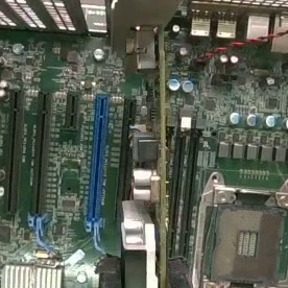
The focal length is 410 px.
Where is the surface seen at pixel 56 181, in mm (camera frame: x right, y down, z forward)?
(-65, 27, 299)

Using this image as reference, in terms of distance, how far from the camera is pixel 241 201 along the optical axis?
30.8 cm

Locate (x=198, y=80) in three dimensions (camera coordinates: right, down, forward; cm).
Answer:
(3.9, -4.6, 30.2)

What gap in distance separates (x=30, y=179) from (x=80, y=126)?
5.4 cm

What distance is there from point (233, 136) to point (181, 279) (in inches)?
7.31

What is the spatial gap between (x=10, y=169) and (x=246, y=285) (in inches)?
7.68

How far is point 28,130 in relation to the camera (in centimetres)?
29.5

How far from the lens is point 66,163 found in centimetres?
29.8

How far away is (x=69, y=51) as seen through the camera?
29.4 cm

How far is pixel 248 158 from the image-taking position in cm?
30.3

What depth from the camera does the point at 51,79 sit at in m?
0.294

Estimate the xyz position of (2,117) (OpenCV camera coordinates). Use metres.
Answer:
(-0.103, -0.019, 0.292)

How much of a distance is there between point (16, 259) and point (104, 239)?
0.068m

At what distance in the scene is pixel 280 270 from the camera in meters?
0.315

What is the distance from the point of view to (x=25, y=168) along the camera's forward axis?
29.6 cm

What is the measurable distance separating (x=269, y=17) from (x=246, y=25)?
0.015 metres

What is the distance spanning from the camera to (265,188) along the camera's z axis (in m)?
0.310

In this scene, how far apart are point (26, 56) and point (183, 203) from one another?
15.7 centimetres

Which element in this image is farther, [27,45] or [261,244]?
[261,244]
